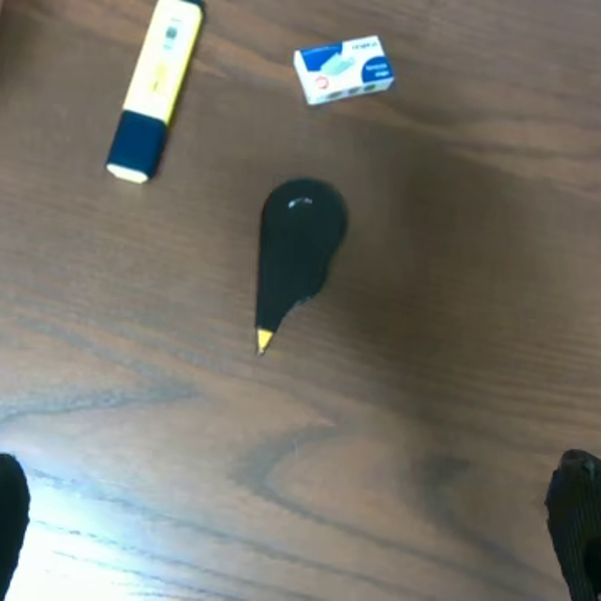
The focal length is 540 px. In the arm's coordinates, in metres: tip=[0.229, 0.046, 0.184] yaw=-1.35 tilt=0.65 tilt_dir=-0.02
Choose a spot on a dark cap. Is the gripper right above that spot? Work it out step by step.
Dark cap: pixel (139, 142)
Where the gripper would land: (214, 438)
Offset right in the picture ≈ -0.047 m
Offset up in the picture ≈ 0.153 m
Picture right, in the arm's axes = (cos(yaw), sin(yaw)) = (cos(-1.35), sin(-1.35)) = (0.219, -0.976)
Picture up, in the arm's axes = (-sin(yaw), cos(yaw)) = (0.976, 0.219)
Move = offset right × picture right + offset up × picture up = -0.047 × (0.219, -0.976) + 0.153 × (0.976, 0.219) = (0.139, 0.079) m
Target = tip + move = (0.229, 0.046) + (0.139, 0.079) = (0.368, 0.125) m
Distance to move = √(0.139² + 0.079²) = 0.160 m
Lined up (within 0.02 m)? 0.160 ≥ 0.02, so no
